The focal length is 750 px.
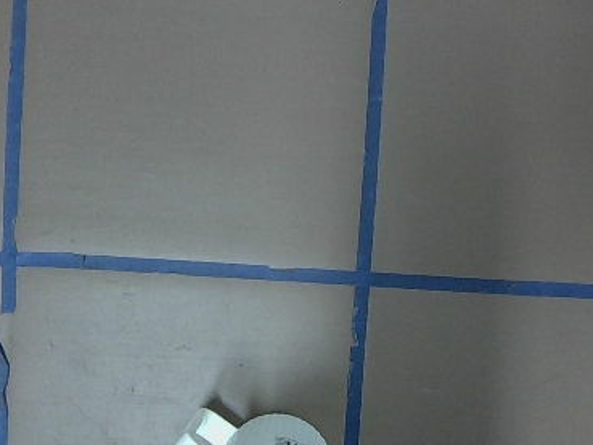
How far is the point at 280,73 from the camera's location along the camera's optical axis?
50.2 cm

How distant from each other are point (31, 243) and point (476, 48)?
0.326m

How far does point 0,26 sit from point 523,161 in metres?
0.360

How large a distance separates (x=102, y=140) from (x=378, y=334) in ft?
0.747

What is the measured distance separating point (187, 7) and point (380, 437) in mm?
318

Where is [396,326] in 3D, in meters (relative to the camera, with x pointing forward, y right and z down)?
(0.501, 0.067, 0.071)

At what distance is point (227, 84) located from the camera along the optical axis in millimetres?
503

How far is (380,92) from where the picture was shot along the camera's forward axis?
50.1cm

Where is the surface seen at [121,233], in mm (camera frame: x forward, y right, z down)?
(505, -118, 8)

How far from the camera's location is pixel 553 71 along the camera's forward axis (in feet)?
1.635

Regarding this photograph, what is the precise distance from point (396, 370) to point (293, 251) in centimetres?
10.7

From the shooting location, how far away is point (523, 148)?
19.64 inches

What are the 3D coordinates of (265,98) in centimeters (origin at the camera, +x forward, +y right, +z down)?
(50.2, -2.0, -8.3)

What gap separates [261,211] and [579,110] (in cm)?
22.2

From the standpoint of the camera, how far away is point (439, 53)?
0.500 metres

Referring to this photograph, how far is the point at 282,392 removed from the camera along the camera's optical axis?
504 mm

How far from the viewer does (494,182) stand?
49.9cm

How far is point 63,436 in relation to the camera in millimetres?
506
